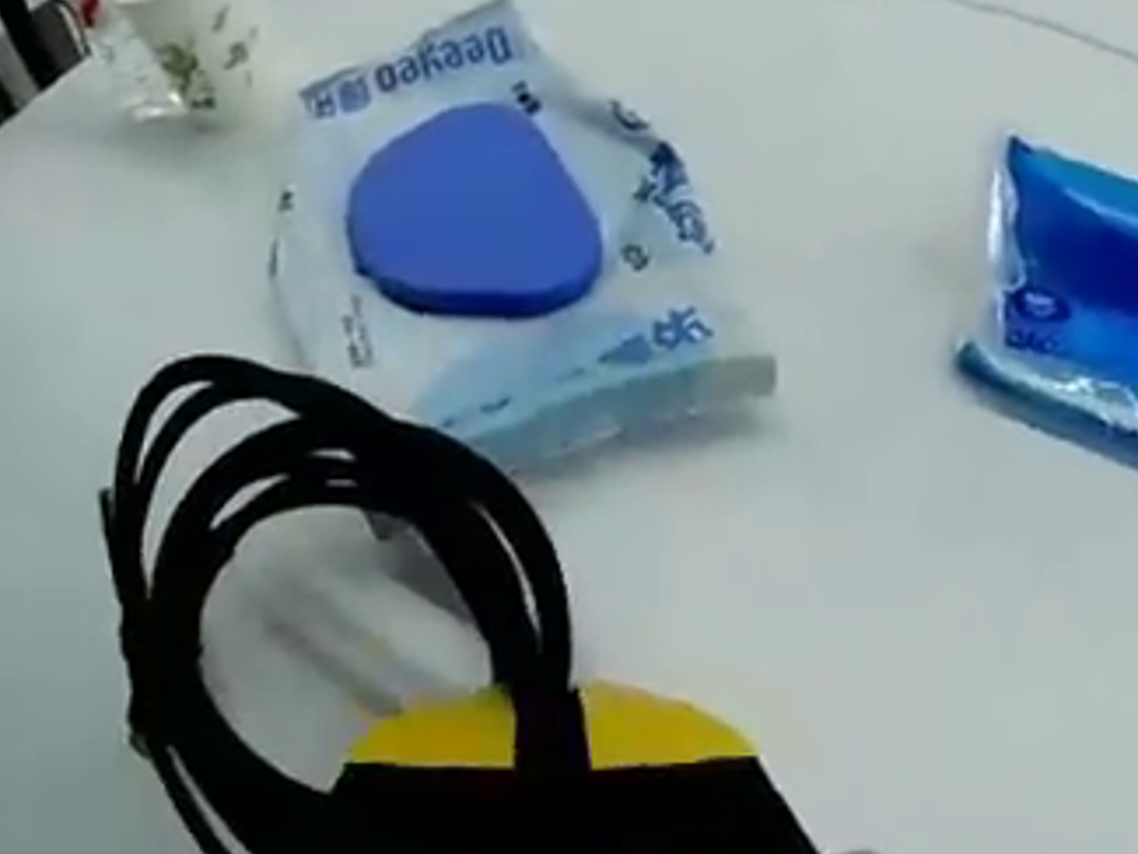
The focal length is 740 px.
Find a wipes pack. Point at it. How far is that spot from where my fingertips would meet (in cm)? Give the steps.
Where the fingertips would meet: pixel (609, 675), depth ~ 12.8 cm
Wipes pack: pixel (618, 334), depth ~ 18.8 cm
Ahead = object depth - fingertip depth = 18.8 - 12.8 = 6.0 cm
Right of the fingertips ~ 0.6 cm
Down from the fingertips ~ -6.5 cm
Total distance = sqrt(ahead**2 + right**2 + down**2) = sqrt(6.0**2 + 0.6**2 + (-6.5)**2) = 8.9 cm
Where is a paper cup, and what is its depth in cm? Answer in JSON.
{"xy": [190, 8], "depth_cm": 27.3}
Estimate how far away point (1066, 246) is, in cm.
16.8
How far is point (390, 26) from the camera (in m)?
0.37
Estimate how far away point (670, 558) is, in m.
0.16
